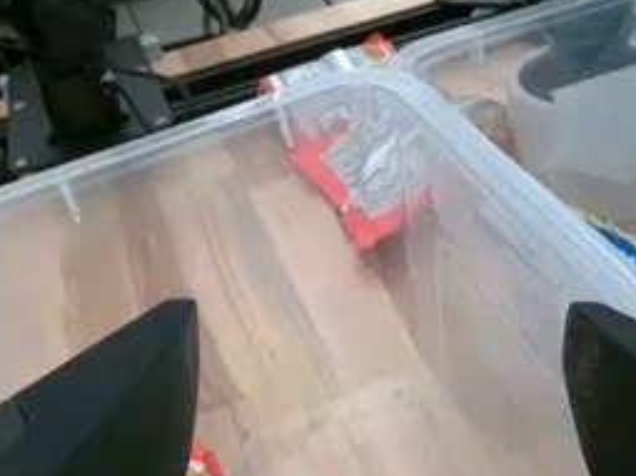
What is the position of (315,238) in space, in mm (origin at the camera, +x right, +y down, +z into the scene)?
(-1, 0, 353)

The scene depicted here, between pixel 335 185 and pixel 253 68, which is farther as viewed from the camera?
pixel 253 68

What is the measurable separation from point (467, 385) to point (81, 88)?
0.370 meters

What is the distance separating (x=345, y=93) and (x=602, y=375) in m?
0.232

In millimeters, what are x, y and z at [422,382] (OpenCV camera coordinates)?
(49, 68, 388)

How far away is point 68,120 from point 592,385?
1.821 feet

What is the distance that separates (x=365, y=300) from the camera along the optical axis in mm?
378

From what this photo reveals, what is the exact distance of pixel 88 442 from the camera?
70 millimetres

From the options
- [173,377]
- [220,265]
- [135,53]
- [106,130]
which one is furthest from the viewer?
[135,53]

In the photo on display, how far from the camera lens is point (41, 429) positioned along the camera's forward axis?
0.227 feet

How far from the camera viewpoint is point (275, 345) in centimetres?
37.4

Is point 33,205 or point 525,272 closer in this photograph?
point 525,272

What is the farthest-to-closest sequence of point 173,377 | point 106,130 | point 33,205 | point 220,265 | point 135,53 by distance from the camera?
point 135,53 → point 106,130 → point 220,265 → point 33,205 → point 173,377

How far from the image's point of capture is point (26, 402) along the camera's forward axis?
0.075m

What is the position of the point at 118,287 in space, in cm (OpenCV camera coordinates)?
(-8.1, 2.0, 33.1)

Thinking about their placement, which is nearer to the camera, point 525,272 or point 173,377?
point 173,377

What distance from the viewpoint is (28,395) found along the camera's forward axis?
0.250ft

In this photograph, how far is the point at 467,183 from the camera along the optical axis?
0.266m

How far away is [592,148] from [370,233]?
13.0 cm

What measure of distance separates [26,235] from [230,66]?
1.358 ft

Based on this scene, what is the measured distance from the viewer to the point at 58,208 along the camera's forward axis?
30.1 cm

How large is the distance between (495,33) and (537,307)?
0.147 m

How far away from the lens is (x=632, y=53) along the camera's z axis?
1.251ft
